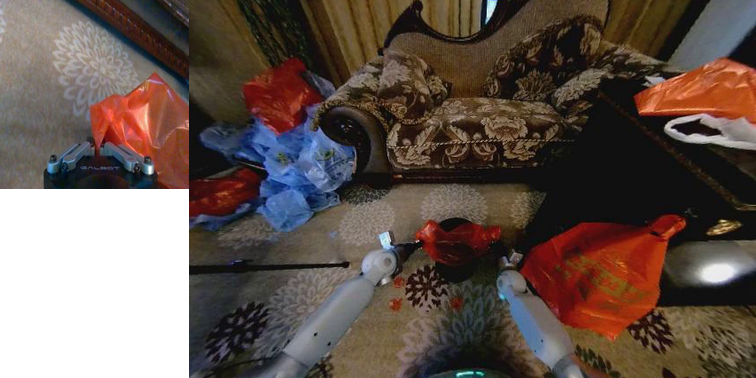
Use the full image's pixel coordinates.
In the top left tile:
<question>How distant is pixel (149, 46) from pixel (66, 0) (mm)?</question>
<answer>That's roughly 447 mm.</answer>
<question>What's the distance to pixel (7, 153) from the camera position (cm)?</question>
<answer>It's roughly 33.8 cm from the lens.</answer>
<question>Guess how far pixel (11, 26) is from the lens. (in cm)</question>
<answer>47.4 cm, roughly.</answer>
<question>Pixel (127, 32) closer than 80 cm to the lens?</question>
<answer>Yes</answer>
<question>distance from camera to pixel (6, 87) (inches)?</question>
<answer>Approximately 15.5 in.</answer>
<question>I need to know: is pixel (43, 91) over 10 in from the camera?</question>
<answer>Yes</answer>
